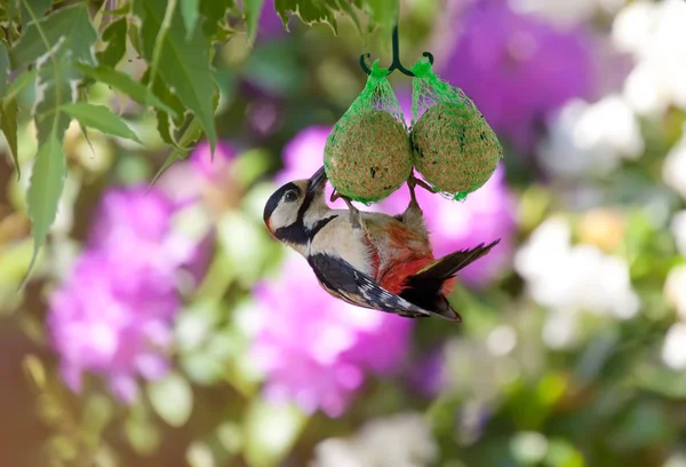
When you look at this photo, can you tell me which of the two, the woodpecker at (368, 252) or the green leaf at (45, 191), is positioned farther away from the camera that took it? woodpecker
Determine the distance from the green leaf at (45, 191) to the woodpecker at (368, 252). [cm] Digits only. 32.7
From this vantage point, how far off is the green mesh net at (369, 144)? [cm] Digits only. 111.6
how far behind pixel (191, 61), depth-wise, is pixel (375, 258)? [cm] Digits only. 26.5
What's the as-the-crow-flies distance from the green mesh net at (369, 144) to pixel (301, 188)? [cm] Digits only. 11.9
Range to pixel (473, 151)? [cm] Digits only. 113.1
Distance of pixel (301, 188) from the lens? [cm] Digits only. 121.7
